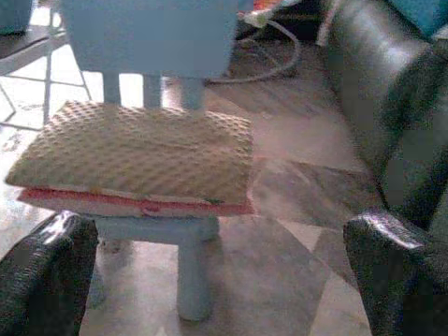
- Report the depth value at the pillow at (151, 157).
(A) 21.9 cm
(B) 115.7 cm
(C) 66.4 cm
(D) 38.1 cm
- C
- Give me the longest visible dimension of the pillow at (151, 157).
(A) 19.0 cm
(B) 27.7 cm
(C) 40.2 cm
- C
